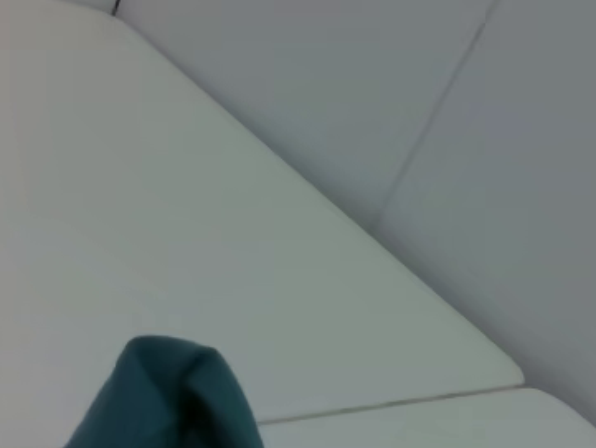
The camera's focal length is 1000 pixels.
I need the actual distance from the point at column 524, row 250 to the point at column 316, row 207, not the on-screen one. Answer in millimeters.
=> Somewhere around 174 mm.
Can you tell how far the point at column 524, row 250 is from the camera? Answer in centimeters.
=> Estimated at 75.7 cm.
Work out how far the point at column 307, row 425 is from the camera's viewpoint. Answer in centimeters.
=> Roughly 52.0 cm.
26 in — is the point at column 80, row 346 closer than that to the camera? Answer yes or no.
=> Yes
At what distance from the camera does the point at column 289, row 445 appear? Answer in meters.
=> Roughly 0.495 m from the viewpoint.
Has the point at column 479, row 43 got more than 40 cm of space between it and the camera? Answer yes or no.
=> Yes
